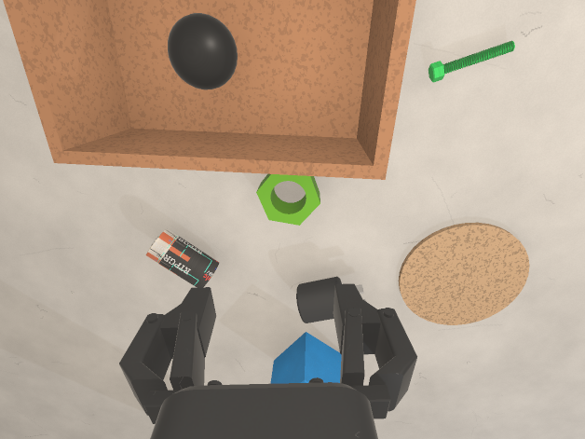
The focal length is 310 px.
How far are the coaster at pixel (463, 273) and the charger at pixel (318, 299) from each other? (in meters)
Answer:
Best guess: 0.118 m.
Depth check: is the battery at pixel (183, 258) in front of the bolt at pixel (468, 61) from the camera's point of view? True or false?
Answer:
False.
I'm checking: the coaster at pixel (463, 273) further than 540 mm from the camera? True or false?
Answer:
False.
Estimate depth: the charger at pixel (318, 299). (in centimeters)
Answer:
Close to 23.8 cm.
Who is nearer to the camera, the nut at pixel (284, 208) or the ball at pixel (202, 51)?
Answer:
It's the ball.
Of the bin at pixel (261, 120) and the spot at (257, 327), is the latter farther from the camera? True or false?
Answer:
True.
